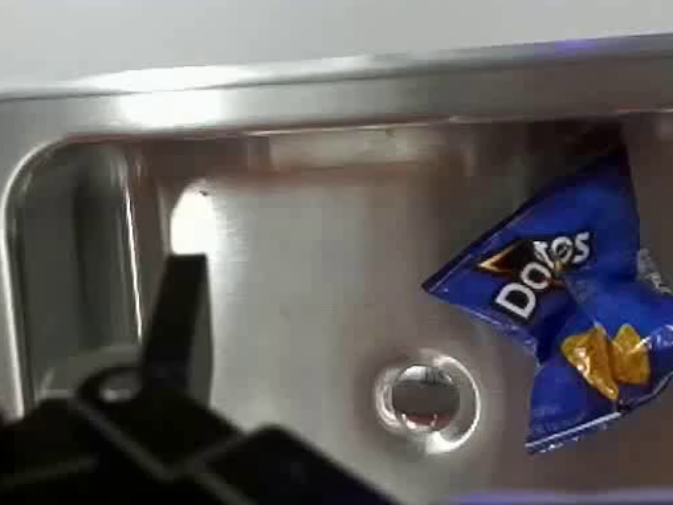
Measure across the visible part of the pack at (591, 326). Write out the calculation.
Physical size ≈ 12.0 cm
Opposite edges: (517, 210), (640, 404)
Apparent size = sqrt((640 - 517)^2 + (404 - 210)^2) = 230 px
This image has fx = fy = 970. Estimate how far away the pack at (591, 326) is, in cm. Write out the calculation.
Depth = focal length * physical size / apparent size = 970 * 12.0 / 230 = 50.6 cm
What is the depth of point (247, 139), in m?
0.61
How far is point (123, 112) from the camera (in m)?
0.51
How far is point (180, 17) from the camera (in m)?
0.51
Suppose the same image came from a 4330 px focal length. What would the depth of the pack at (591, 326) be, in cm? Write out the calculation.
Depth = focal length * physical size / apparent size = 4330 * 12.0 / 230 = 225.9 cm
